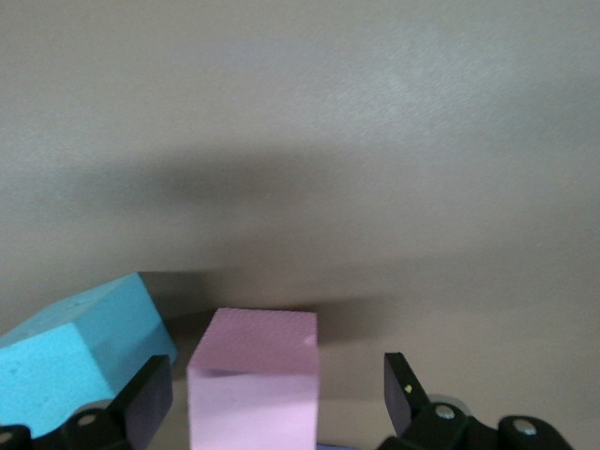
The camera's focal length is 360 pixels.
Q: What depth would a depth sensor at the camera report for the point at (50,151)? Give it in millimeters. No need to be exact. Return JSON.
A: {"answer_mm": 198}
Q: please estimate depth for the point at (576,244)
Give it in millimeters. No need to be exact. Return JSON.
A: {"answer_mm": 203}
Q: Depth to the point at (386,216), please. Give it in millimeters. No need to be exact. Return JSON.
A: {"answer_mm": 202}
Q: At what distance from the camera does the point at (348,24) appear? Give it in millimeters. No need to be exact. Return JSON.
A: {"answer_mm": 180}
Q: Which is the far one, the point at (223,415) or the point at (466,325)? Return JSON.
A: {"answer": "point at (466,325)"}
Q: Find the depth of the point at (249,140). Give it in millimeters. No need to be exact. Return JSON.
A: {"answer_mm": 194}
